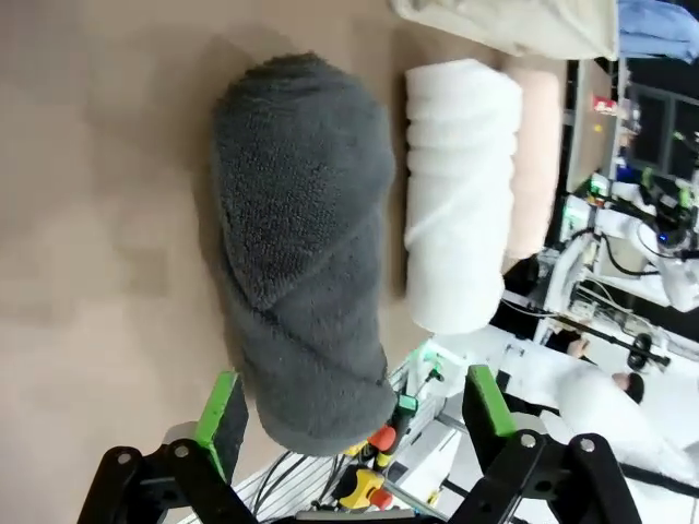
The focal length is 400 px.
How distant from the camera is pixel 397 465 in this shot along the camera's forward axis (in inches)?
35.06

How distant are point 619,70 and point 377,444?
3.734 m

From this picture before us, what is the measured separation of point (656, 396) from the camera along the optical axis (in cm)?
260.0

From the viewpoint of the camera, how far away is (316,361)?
17.7 centimetres

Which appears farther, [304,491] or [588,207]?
[588,207]

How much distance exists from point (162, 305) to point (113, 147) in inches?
3.09

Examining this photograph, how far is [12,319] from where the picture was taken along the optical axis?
12.0cm

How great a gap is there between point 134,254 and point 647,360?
187.5 centimetres

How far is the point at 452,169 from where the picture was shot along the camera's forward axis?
255 mm

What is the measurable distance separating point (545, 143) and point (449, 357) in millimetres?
473

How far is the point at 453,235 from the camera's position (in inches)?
10.77

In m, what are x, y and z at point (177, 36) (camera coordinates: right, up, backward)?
(-0.075, 0.101, -0.141)

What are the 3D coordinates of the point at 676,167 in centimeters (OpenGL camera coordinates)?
(331.9, 102.0, -291.8)

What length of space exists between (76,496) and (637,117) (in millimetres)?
4555

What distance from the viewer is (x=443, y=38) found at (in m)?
0.288

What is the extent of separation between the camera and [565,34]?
23.1cm

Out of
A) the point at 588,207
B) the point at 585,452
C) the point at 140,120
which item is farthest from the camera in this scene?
the point at 588,207

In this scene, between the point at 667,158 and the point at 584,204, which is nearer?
the point at 584,204

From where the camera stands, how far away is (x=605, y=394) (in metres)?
0.551

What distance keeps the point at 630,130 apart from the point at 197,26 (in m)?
4.364

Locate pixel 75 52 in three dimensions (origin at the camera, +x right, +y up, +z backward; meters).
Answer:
(-0.106, 0.084, -0.111)

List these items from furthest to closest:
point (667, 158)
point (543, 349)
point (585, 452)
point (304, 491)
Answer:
point (667, 158)
point (543, 349)
point (304, 491)
point (585, 452)

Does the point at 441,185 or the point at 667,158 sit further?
the point at 667,158
